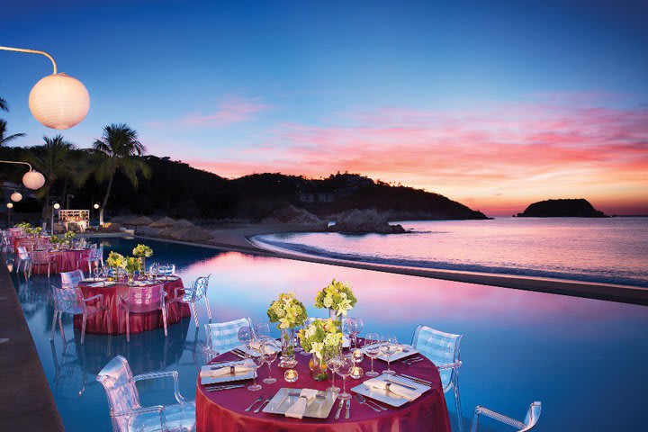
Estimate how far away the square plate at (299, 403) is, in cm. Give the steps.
Edges: (268, 402), (333, 407)
Physical size ≈ 31.6 cm
Size in the image = √((333 − 268)² + (407 − 402)²) = 65 px
Focal length ≈ 420 px
Distance = focal length × physical size ÷ size in the image = 420 × 31.6 ÷ 65 = 204.2 cm
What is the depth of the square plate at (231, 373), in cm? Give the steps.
Edges: (198, 376), (256, 368)
Physical size ≈ 32.5 cm
Size in the image = √((256 − 198)² + (376 − 368)²) = 59 px
Distance = focal length × physical size ÷ size in the image = 420 × 32.5 ÷ 59 = 231.4 cm
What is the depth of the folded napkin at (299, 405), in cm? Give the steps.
Edges: (312, 388), (291, 417)
Physical size ≈ 17.1 cm
Size in the image = √((312 − 291)² + (417 − 388)²) = 36 px
Distance = focal length × physical size ÷ size in the image = 420 × 17.1 ÷ 36 = 199.5 cm
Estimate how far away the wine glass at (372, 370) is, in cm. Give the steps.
Edges: (369, 334), (372, 377)
Physical size ≈ 29.3 cm
Size in the image = √((372 − 369)² + (377 − 334)²) = 43 px
Distance = focal length × physical size ÷ size in the image = 420 × 29.3 ÷ 43 = 286.2 cm
